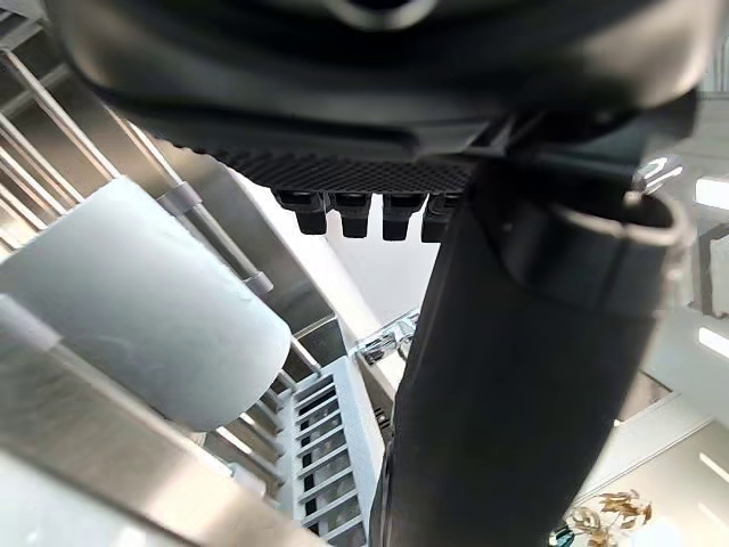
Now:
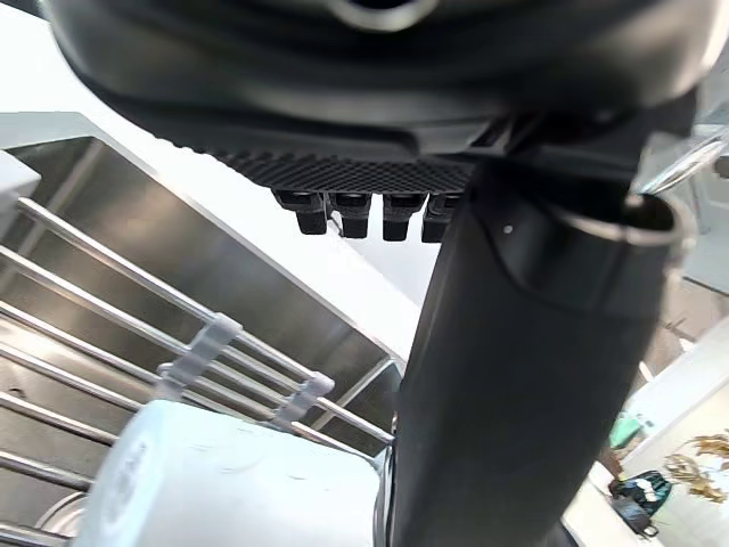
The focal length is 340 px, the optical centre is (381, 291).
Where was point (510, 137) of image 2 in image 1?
on the gripper
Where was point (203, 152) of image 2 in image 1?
on the gripper
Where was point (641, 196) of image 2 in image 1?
on the gripper
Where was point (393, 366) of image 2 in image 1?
[335, 322]
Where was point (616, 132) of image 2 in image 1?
on the gripper
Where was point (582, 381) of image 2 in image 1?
on the gripper
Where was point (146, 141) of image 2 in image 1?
hidden
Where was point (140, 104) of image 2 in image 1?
on the gripper
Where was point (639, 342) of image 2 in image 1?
on the gripper
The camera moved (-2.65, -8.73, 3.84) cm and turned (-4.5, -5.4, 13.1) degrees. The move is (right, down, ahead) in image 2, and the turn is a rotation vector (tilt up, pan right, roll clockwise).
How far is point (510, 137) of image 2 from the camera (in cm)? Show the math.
In image 1: it moves with the camera, so can't triangulate
Depth ≈ 4.8 cm
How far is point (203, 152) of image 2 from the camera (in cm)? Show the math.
In image 1: it moves with the camera, so can't triangulate
Depth ≈ 5.8 cm
